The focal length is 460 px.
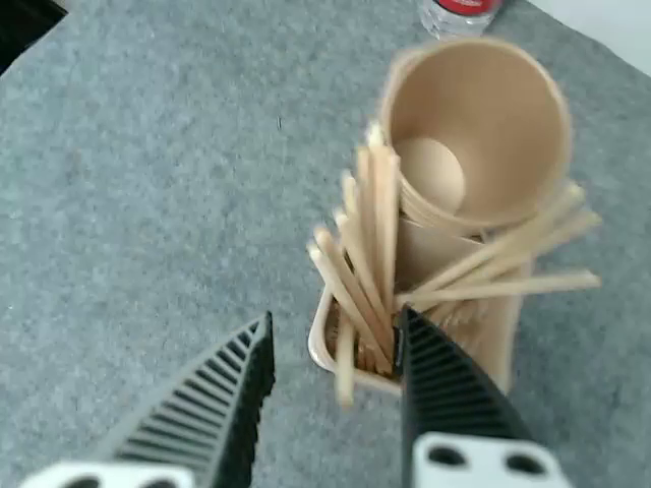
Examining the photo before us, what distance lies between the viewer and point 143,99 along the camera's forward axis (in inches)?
12.56

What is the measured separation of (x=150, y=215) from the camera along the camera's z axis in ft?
1.02

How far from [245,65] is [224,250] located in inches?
5.13

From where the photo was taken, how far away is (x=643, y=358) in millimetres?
313

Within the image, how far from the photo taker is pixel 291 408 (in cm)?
30.1

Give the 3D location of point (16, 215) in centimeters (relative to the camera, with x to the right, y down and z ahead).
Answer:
(-19.8, -1.5, 30.9)

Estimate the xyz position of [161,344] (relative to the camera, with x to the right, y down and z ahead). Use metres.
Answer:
(-0.100, 0.069, 0.303)

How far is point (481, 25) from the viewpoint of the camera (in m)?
0.34

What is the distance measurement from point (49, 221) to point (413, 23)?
0.29 m

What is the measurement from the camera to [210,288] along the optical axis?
31.0 cm

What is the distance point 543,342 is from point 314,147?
0.20 m

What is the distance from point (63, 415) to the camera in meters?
0.30

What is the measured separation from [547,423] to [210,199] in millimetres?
269

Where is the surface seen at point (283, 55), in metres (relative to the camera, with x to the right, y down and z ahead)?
(-0.022, -0.129, 0.327)

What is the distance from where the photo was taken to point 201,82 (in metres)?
0.32

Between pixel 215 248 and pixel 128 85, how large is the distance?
127 mm

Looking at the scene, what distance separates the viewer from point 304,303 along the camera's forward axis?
1.019 ft

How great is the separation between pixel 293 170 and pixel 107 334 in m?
0.16
